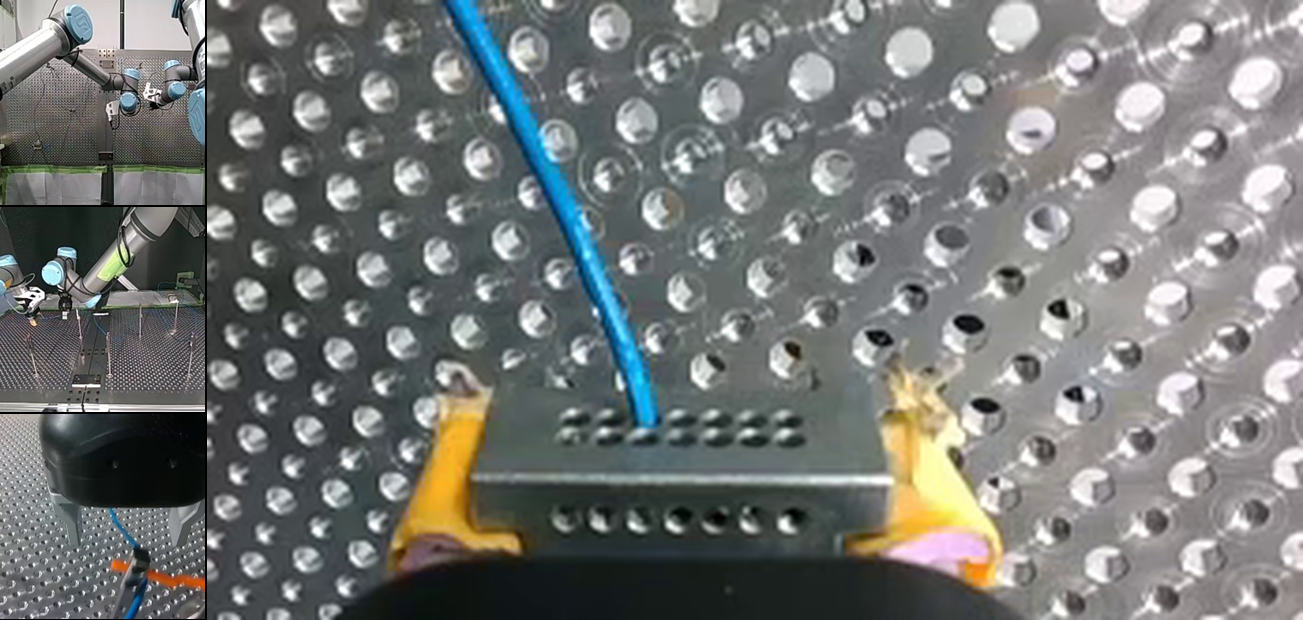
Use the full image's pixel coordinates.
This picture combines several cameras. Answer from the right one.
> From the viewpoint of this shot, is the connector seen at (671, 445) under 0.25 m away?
yep
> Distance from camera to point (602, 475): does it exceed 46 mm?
yep
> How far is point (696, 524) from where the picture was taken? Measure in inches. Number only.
4.6
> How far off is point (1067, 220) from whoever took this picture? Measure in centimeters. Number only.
23.5
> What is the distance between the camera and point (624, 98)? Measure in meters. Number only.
0.248
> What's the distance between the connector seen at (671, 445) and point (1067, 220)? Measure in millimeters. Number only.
141
